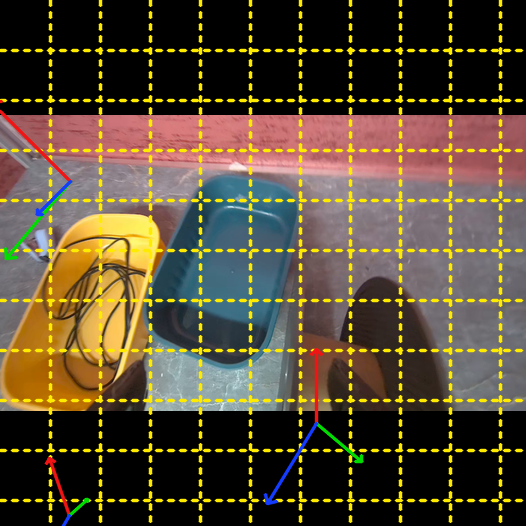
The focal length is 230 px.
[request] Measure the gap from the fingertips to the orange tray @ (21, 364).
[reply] The fingertips are 354 mm from the orange tray @ (21, 364).
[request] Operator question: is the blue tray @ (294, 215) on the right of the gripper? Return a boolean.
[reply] True
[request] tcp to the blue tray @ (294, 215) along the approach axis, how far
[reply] 243 mm along the approach axis.
